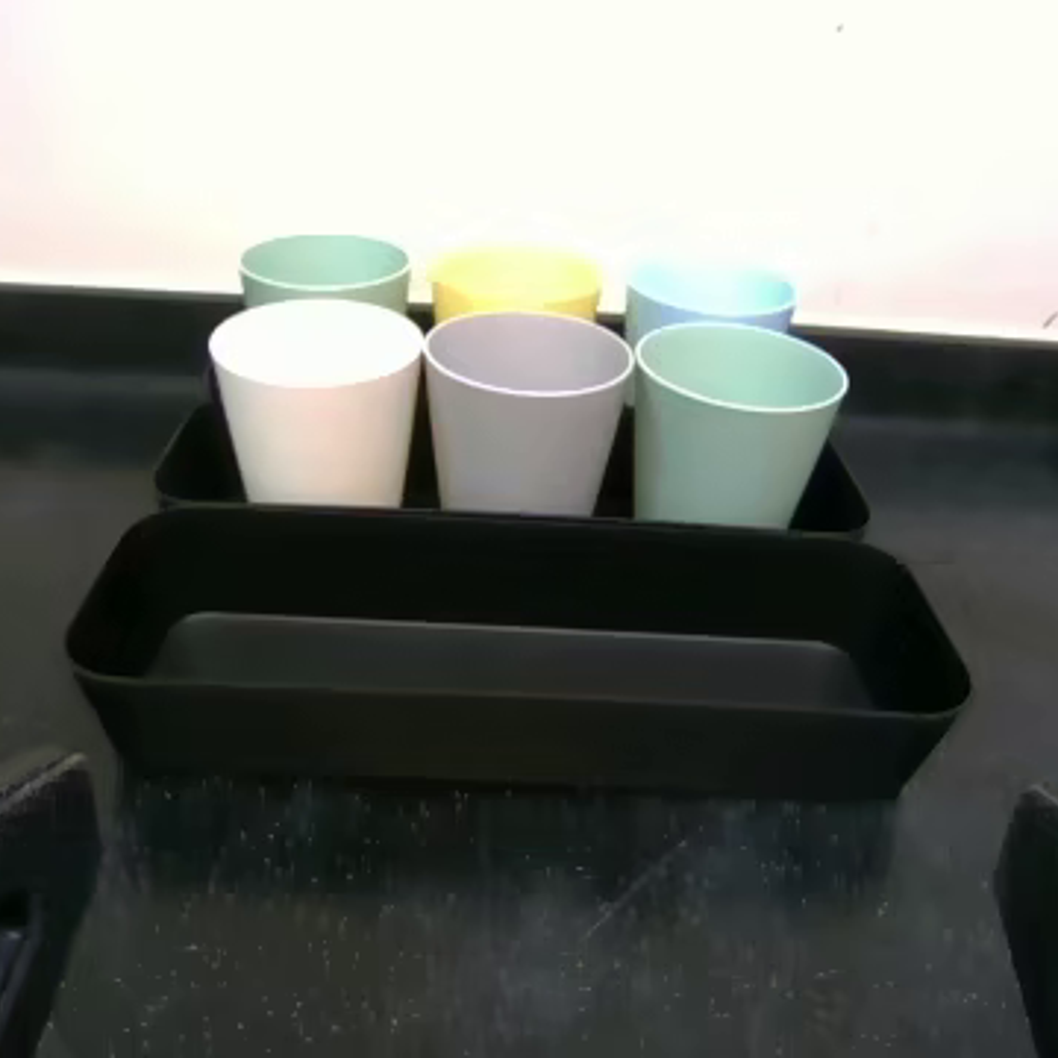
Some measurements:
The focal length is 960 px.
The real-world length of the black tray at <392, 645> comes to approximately 25.9 centimetres.
